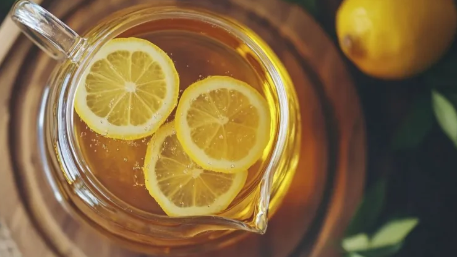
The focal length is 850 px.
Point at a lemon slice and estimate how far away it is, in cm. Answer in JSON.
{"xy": [127, 90], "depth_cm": 46.8}
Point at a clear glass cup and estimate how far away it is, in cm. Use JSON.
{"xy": [89, 184], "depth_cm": 47.8}
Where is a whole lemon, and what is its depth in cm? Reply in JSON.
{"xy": [397, 25], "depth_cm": 49.5}
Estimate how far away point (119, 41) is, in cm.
46.6
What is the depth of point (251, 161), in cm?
46.3
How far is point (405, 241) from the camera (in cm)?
53.9
